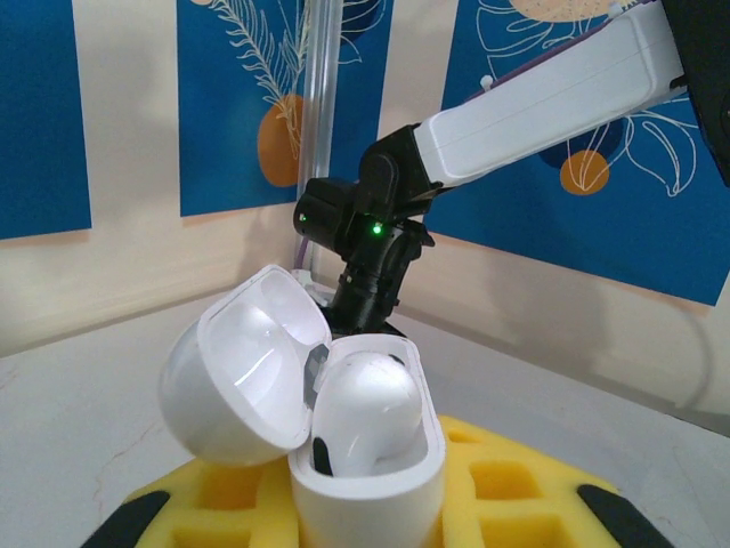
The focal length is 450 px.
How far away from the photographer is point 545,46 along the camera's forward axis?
1.983 ft

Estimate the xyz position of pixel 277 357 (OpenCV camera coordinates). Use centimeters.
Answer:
(-1.3, 1.3, 6.9)

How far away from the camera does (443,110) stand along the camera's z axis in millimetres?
703

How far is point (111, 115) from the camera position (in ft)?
1.779

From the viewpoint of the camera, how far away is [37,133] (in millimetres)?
483

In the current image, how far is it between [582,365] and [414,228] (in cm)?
40.6

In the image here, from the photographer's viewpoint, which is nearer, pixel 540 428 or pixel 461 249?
pixel 540 428

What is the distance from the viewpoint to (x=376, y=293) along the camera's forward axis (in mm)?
422

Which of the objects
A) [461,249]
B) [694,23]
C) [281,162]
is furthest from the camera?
[281,162]

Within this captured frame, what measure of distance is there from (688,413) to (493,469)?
0.689 metres

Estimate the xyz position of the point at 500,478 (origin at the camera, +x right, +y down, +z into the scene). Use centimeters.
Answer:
(2.1, 3.1, 6.8)

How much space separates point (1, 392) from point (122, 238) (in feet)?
0.754

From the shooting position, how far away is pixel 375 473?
60 mm

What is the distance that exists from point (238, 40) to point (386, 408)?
72.7cm

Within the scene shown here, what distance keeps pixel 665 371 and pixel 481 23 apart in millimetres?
550

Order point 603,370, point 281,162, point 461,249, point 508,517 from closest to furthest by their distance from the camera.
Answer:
point 508,517 → point 603,370 → point 461,249 → point 281,162

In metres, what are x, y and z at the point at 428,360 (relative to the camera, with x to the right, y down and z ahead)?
(0.084, 0.116, 0.601)

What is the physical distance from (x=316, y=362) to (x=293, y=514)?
27 millimetres

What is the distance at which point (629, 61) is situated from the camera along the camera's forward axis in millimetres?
273

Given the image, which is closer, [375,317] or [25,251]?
[375,317]

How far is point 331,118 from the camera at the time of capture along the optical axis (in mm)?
819

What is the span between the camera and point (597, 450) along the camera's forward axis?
18.15 inches

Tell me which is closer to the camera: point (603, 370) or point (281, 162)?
point (603, 370)
